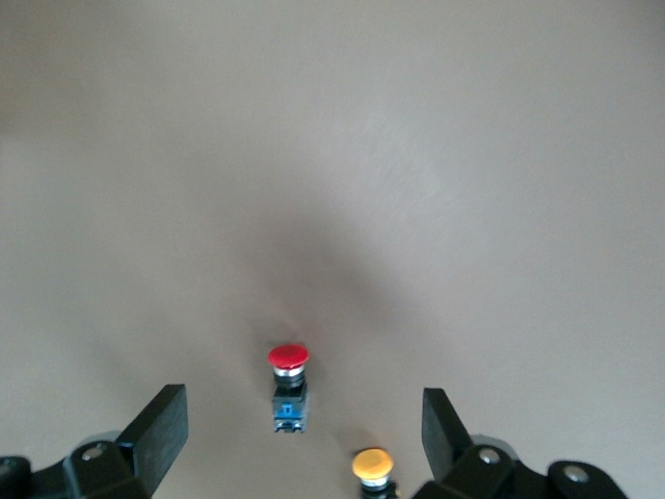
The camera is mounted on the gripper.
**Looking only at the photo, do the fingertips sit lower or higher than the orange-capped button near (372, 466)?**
Higher.

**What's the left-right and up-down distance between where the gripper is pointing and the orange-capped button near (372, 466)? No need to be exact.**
49 millimetres right; 174 millimetres down.

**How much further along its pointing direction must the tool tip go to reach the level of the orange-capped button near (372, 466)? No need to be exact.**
205 millimetres.

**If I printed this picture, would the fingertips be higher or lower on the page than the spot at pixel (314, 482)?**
Higher.

